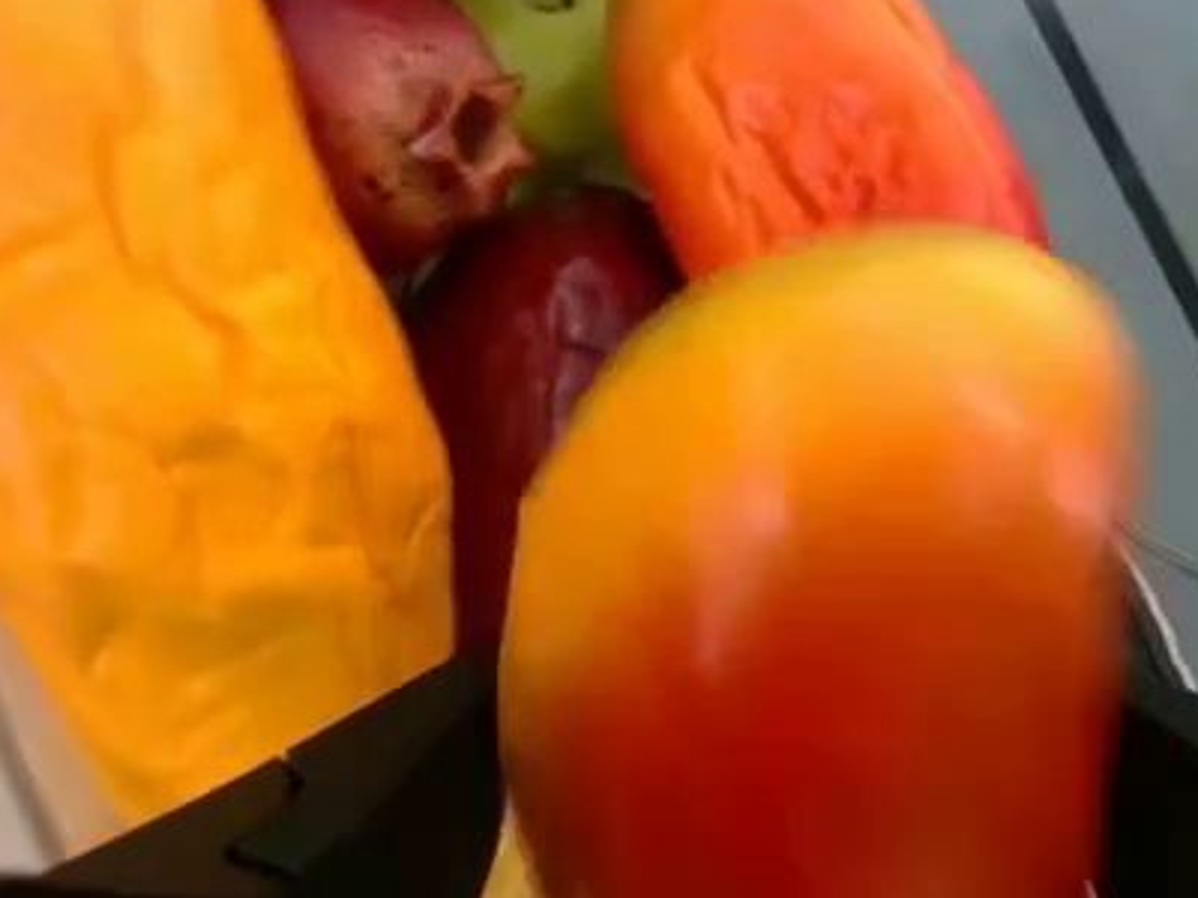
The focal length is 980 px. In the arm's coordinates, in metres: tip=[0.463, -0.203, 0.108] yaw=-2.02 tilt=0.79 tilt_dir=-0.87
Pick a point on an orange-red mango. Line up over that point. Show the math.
Orange-red mango: at (825, 645)
Going straight down, the gripper lands at: (783, 680)
Gap right in the picture ~ -0.012 m, after correcting for the viewing angle (in raw pixels, the point is right of the landing spot)
Gap up in the picture ~ -0.003 m
Picture right, in the arm's axes = (cos(yaw), sin(yaw)) = (cos(-2.02), sin(-2.02)) = (-0.434, -0.901)
Picture up, in the arm's axes = (-sin(yaw), cos(yaw)) = (0.901, -0.434)
Move = gap right * picture right + gap up * picture up = -0.012 * (-0.434, -0.901) + (-0.003) * (0.901, -0.434) = (0.003, 0.012) m
Goal = tip + move = (0.463, -0.203) + (0.003, 0.012) = (0.466, -0.191) m
Distance to move = sqrt(0.003**2 + 0.012**2) = 0.012 m
Lined up before moving (within 0.02 m)? 0.012 < 0.02, so yes
